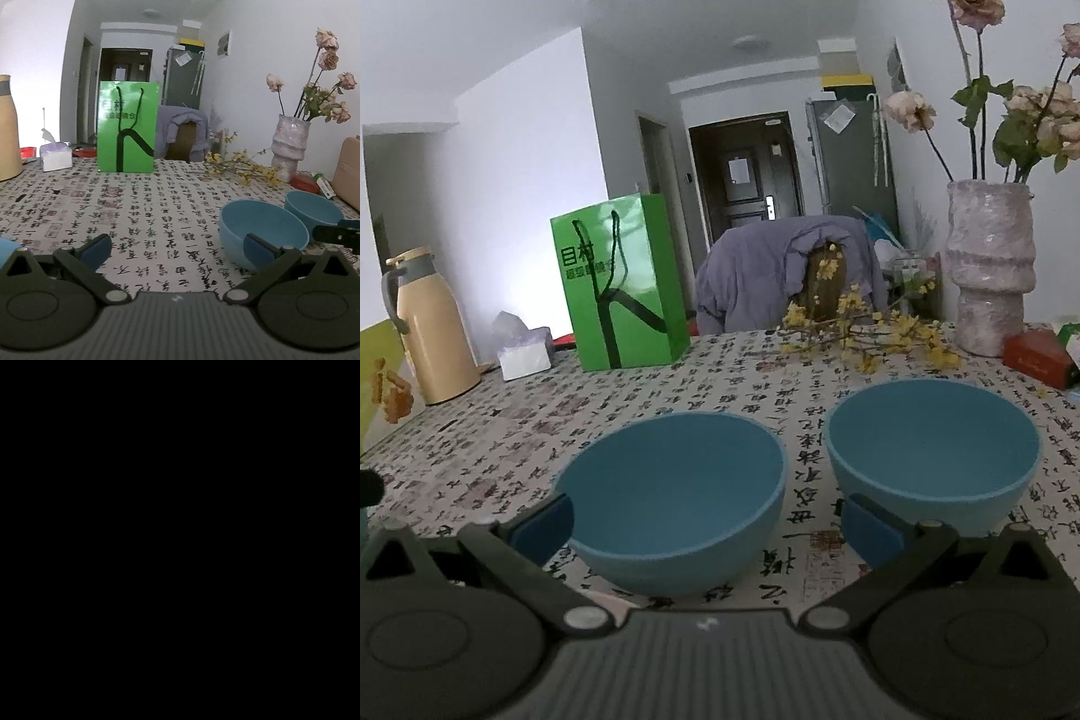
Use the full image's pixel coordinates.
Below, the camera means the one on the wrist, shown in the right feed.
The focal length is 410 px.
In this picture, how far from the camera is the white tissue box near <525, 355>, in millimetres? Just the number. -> 737
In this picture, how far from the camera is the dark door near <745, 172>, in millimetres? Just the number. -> 4675
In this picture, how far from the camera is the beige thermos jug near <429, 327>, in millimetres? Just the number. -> 665
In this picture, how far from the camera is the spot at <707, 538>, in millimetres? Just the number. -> 279
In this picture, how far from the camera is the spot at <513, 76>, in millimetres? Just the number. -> 2512
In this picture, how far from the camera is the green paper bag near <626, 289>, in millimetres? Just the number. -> 640
